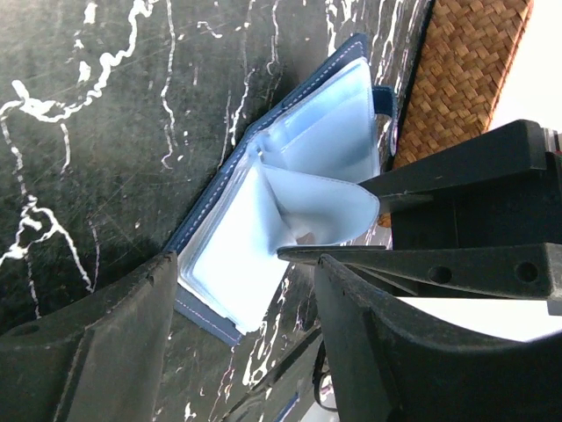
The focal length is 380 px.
### how much distance between gripper fingers and the woven tray located at (477, 26)
Answer in centimetres.
35 cm

### if the hand moves 9.3 cm straight ahead, does it still fall short of the blue wallet located at (283, 198)
Write 1 for yes and 0 for no.
0

### The blue wallet located at (283, 198): left or right of the hand?
Right

